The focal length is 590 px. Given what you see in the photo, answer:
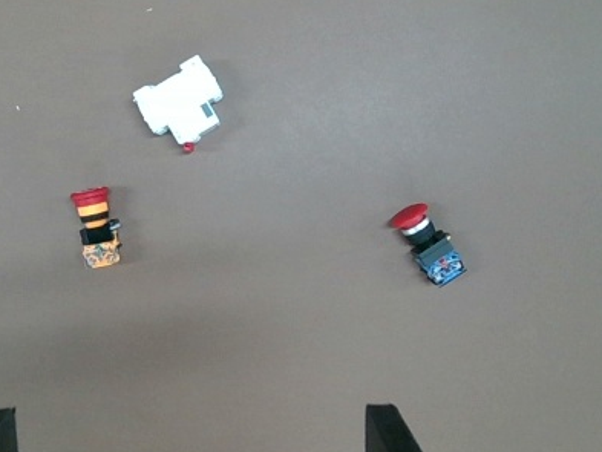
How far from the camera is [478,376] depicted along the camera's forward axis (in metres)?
0.634

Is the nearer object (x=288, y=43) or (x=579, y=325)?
(x=288, y=43)

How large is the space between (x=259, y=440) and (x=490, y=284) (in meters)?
0.285

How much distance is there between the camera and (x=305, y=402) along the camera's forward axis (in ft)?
2.040

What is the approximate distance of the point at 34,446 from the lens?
60.1cm

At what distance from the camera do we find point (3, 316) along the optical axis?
1.925 feet

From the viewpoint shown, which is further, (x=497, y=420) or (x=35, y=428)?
(x=497, y=420)

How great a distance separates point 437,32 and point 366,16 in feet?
0.235

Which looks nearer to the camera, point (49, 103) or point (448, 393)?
point (49, 103)

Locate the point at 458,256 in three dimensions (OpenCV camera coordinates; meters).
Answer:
(0.150, 0.029, 0.595)

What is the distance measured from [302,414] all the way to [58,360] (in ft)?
0.847

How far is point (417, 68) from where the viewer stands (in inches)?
23.65

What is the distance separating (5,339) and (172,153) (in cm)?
26.1

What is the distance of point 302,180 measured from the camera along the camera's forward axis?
602mm

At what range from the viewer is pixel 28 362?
0.593m

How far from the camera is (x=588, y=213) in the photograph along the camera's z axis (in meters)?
0.628

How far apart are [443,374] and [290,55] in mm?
359

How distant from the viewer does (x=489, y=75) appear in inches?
23.89

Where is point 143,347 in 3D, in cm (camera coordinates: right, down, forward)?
(-16.3, 12.5, 60.2)

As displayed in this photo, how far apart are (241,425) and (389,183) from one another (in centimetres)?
29.1

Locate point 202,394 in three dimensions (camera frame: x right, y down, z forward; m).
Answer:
(-0.102, 0.174, 0.612)
